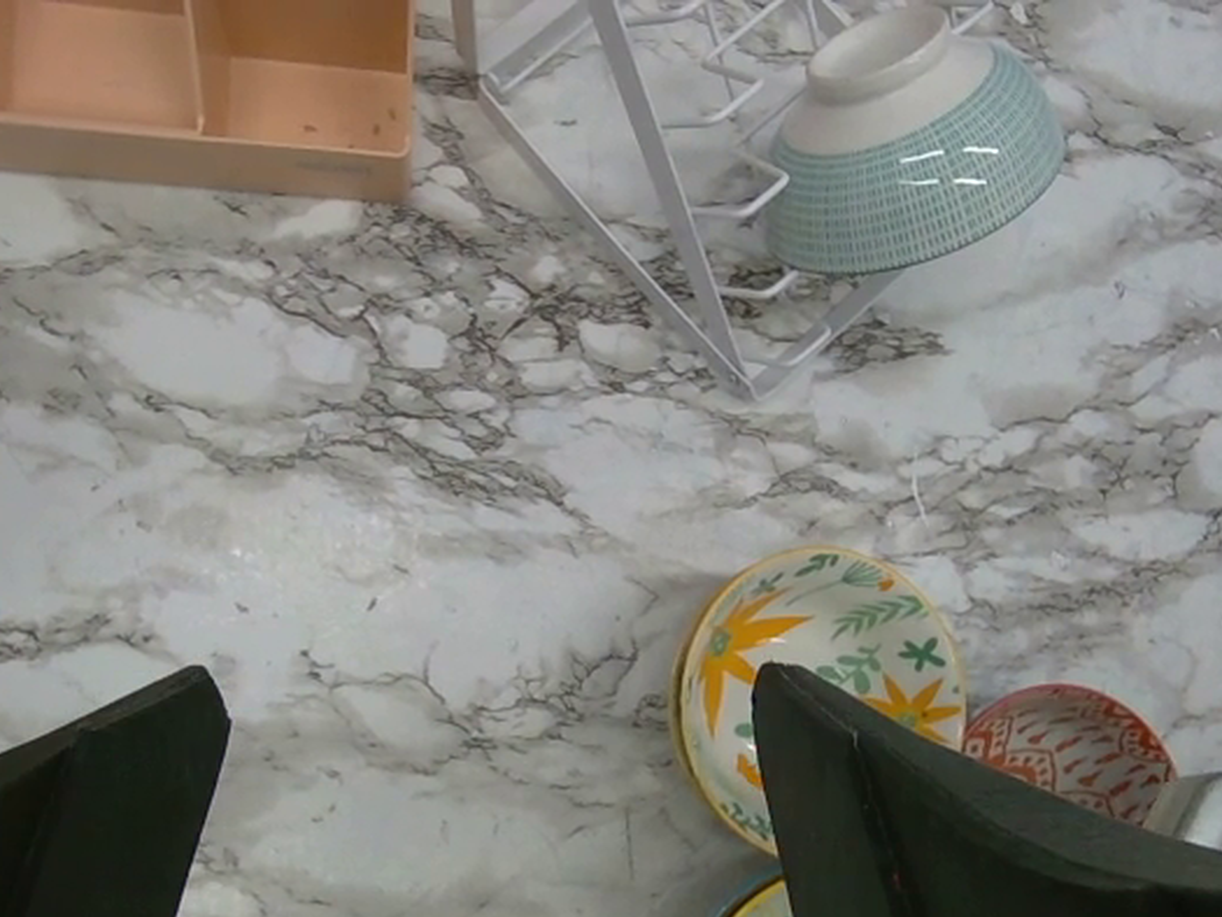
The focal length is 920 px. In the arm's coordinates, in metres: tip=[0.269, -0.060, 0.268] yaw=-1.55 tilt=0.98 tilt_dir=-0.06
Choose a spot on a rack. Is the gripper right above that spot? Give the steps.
Rack: at (515, 52)
Where the gripper would land: (435, 670)
Offset right in the image ≈ 0.034 m
Offset up in the image ≈ 0.285 m
Image right, in the arm's axes = (cos(yaw), sin(yaw)) = (cos(-1.55), sin(-1.55)) = (0.021, -1.000)
Image up, in the arm's axes = (-sin(yaw), cos(yaw)) = (1.000, 0.021)
Move = offset right · image right + offset up · image up = 0.034 · (0.021, -1.000) + 0.285 · (1.000, 0.021) = (0.286, -0.028) m
Goal = tip + move = (0.269, -0.060) + (0.286, -0.028) = (0.555, -0.088) m
Distance to move = √(0.286² + (-0.028)²) = 0.287 m
Lined up (within 0.02 m)? 0.287 ≥ 0.02, so no
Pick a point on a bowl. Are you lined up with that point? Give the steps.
Bowl: at (920, 140)
Where the gripper would land: (435, 670)
Offset right in the image ≈ 0.162 m
Offset up in the image ≈ 0.183 m
Image right, in the arm's axes = (cos(yaw), sin(yaw)) = (cos(-1.55), sin(-1.55)) = (0.021, -1.000)
Image up, in the arm's axes = (-sin(yaw), cos(yaw)) = (1.000, 0.021)
Move = offset right · image right + offset up · image up = 0.162 · (0.021, -1.000) + 0.183 · (1.000, 0.021) = (0.186, -0.158) m
Goal = tip + move = (0.269, -0.060) + (0.186, -0.158) = (0.455, -0.218) m
Distance to move = √(0.186² + (-0.158)²) = 0.244 m
Lined up (within 0.02 m)? 0.244 ≥ 0.02, so no
